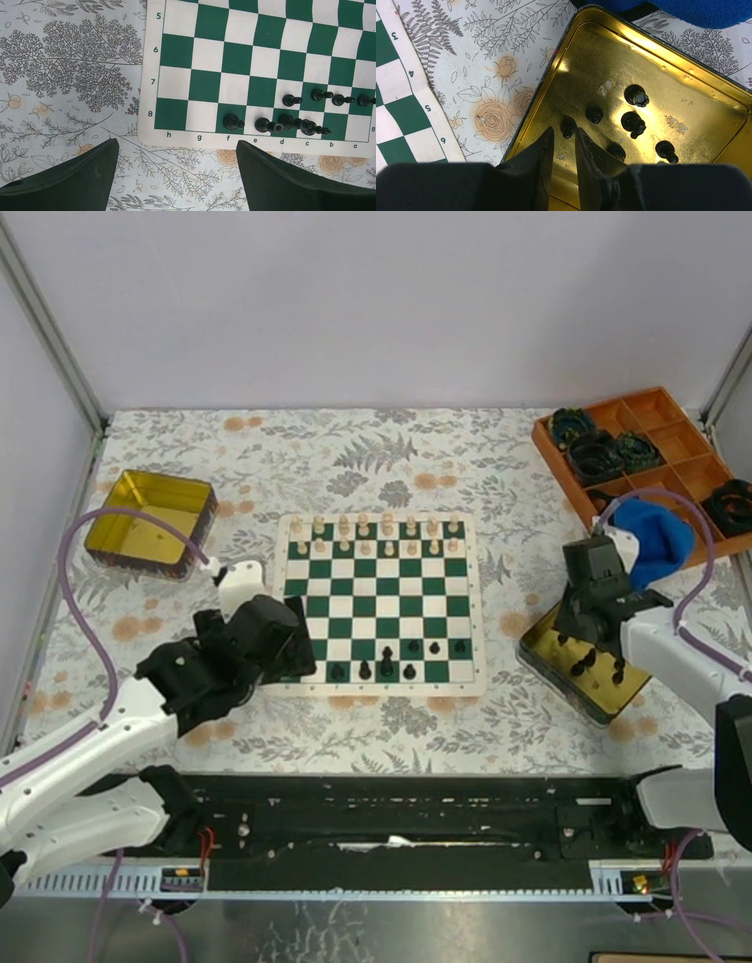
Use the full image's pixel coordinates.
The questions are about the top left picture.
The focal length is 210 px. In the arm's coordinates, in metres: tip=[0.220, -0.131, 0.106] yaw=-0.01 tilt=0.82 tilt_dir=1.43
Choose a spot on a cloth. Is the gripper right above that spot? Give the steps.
Cloth: pixel (62, 72)
Spot straight below the gripper: (167, 129)
Gap right in the picture ≈ -0.116 m
Gap up in the picture ≈ 0.064 m
Picture right, in the arm's axes = (cos(yaw), sin(yaw)) = (cos(-0.01), sin(-0.01)) = (1.000, -0.010)
Picture up, in the arm's axes = (-sin(yaw), cos(yaw)) = (0.010, 1.000)
Move = gap right × picture right + gap up × picture up = -0.116 × (1.000, -0.010) + 0.064 × (0.010, 1.000) = (-0.115, 0.065) m
Target = tip + move = (0.220, -0.131) + (-0.115, 0.065) = (0.105, -0.066) m
Length of the move = √((-0.115)² + 0.065²) = 0.132 m
Lined up (within 0.02 m)? 0.132 ≥ 0.02, so no
